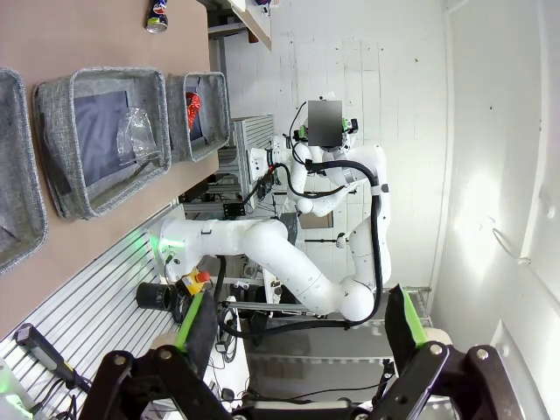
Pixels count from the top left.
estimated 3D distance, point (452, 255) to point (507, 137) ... 168 centimeters
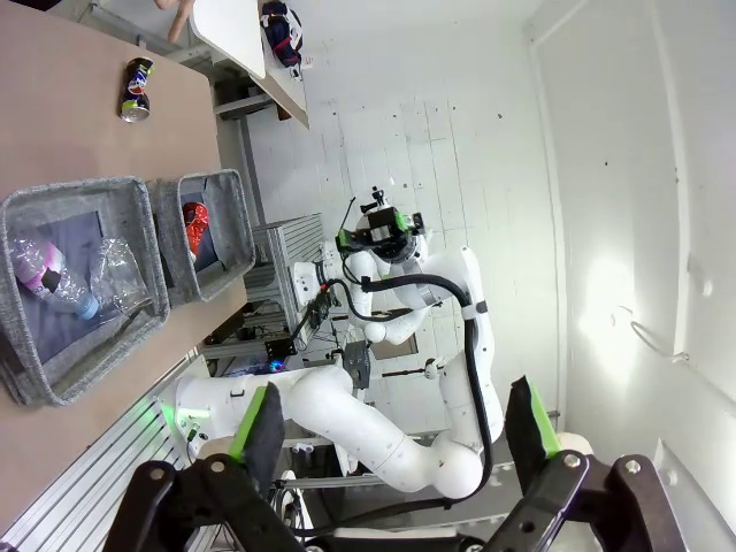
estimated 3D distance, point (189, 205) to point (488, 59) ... 340 centimeters
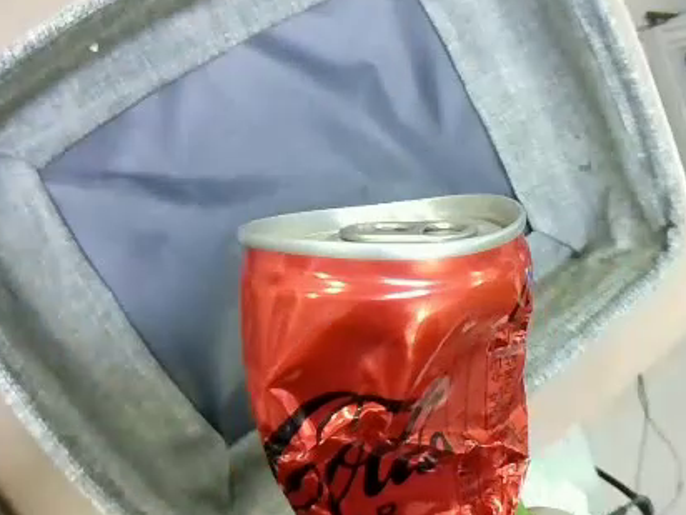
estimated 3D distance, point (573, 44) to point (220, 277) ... 20 centimeters
